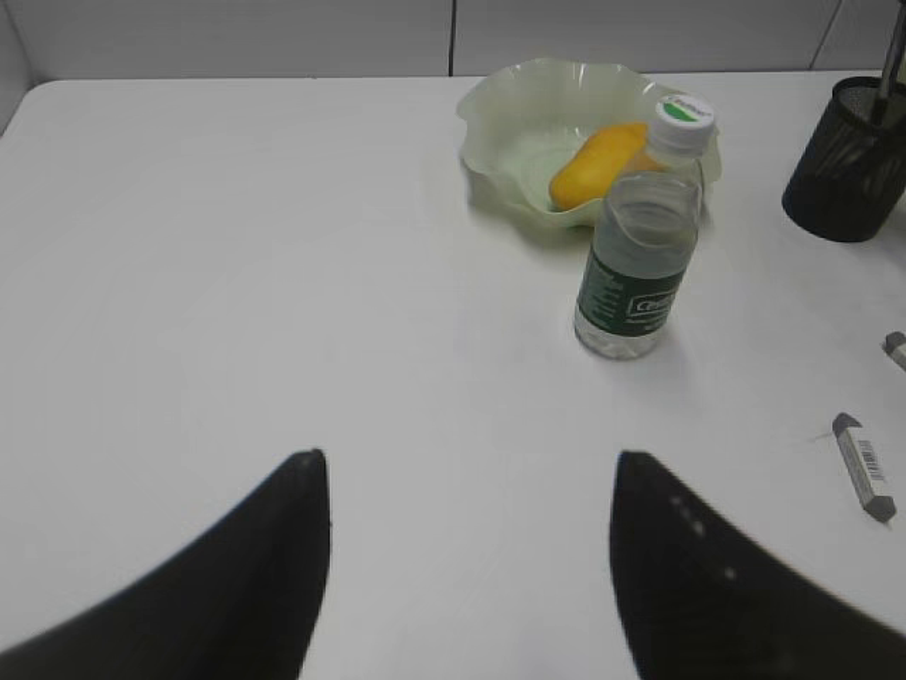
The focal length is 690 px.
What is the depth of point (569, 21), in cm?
68.1
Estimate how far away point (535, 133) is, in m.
0.623
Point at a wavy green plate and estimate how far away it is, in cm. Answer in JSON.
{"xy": [506, 111], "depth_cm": 60.4}
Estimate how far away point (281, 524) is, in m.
0.092
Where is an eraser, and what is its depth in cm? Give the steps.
Pixel: (862, 465)
Endpoints: (842, 412), (885, 523)
Size in pixels = √((885 - 842)² + (523 - 412)²) = 119 px
Real size ≈ 6.6 cm
Depth = focal length · real size / size in pixels = 690 · 6.6 / 119 = 38.3 cm
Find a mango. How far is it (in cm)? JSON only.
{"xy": [595, 157], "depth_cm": 52.9}
